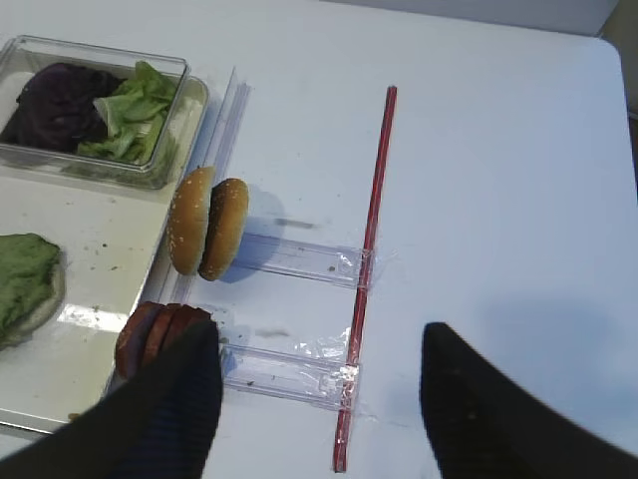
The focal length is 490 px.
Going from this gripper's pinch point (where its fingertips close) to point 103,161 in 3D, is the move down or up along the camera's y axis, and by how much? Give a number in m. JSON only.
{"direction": "up", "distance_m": 0.092}

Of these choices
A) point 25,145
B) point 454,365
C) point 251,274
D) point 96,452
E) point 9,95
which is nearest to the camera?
point 96,452

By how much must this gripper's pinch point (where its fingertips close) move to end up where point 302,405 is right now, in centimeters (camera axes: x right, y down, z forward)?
(-1.6, 12.1, 29.6)

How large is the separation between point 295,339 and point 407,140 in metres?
0.248

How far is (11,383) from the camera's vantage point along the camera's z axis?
41.5 centimetres

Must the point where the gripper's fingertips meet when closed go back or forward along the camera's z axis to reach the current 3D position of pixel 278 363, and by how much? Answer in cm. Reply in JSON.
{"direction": "forward", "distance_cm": 31.0}

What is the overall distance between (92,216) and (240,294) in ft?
0.559

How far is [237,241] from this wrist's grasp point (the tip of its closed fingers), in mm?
288

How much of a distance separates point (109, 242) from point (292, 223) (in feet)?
0.582

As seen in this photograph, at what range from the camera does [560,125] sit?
1.795 feet

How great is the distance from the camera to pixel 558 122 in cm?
54.9

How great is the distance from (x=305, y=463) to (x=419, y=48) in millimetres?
469

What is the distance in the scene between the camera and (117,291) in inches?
17.78

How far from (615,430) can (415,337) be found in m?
0.180

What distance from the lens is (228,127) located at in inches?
21.10

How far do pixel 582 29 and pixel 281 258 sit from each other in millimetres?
468

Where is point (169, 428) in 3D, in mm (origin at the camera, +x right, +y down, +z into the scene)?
(-23, 31, 73)

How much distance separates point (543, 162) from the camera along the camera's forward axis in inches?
20.70

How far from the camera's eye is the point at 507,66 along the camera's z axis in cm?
58.2

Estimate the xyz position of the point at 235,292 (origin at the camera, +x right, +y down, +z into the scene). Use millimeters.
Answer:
(-81, 64, 456)

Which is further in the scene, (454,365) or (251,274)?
(251,274)

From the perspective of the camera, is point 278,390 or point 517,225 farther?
point 517,225

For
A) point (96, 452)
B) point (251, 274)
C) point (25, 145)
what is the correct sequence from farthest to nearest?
1. point (25, 145)
2. point (251, 274)
3. point (96, 452)

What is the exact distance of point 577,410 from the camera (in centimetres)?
41.8

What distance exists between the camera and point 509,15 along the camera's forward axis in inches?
23.60

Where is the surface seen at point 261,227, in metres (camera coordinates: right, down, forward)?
(-0.060, 0.002, 0.485)
